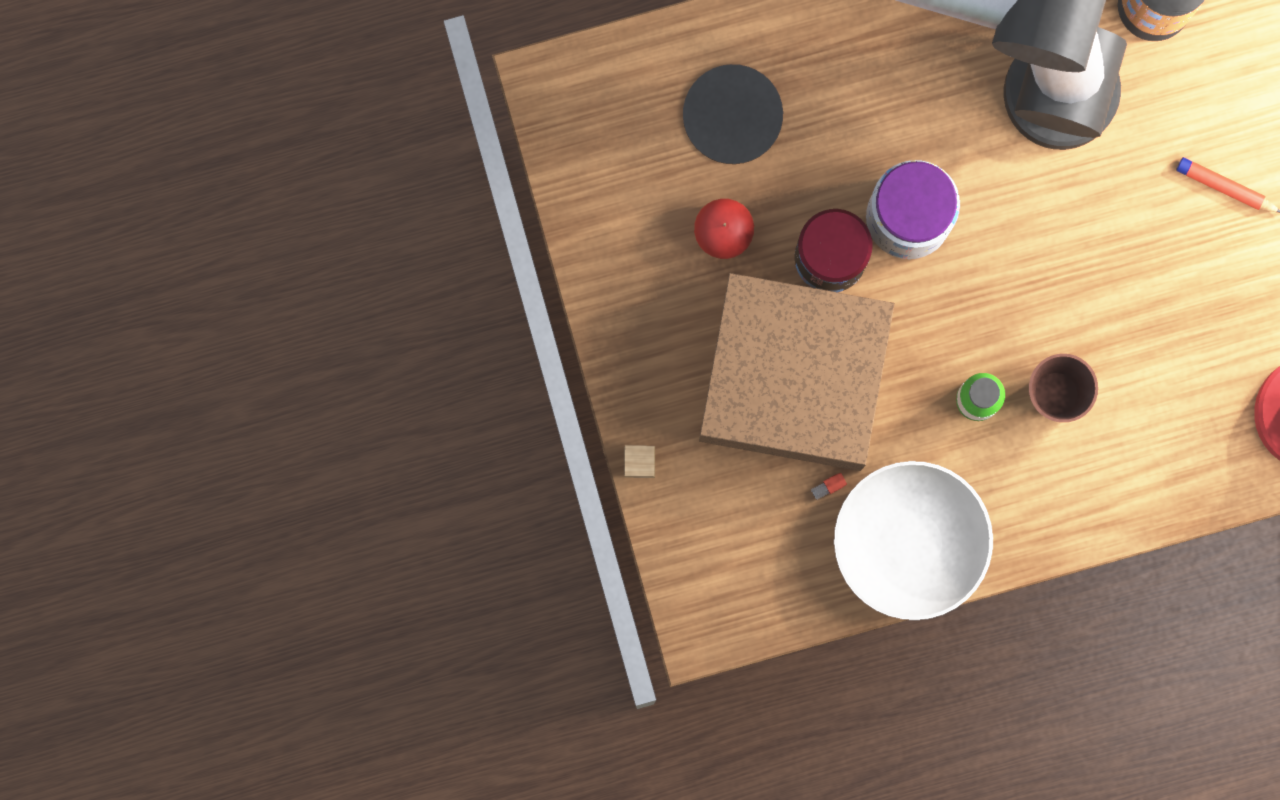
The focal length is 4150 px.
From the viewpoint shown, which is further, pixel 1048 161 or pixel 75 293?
pixel 75 293

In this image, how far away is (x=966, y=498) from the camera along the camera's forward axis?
13.744 ft

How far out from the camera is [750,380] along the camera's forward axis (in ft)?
13.56

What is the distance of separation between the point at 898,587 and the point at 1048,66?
2.040 ft

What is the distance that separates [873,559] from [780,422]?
189 millimetres

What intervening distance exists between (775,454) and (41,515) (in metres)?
1.05

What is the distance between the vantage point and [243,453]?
4843mm

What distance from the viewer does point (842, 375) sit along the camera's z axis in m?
4.13

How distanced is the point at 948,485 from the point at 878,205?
30.0 centimetres

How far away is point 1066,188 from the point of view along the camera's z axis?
424.6 centimetres

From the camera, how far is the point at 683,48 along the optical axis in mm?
4258

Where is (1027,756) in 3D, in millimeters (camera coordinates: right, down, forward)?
(449, 414, 4815)

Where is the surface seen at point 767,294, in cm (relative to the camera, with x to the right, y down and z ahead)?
(12.7, -10.5, 413.9)

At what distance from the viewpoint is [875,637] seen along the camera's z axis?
189.99 inches

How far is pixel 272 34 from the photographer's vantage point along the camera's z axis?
192.19 inches

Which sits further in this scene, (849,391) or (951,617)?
(951,617)
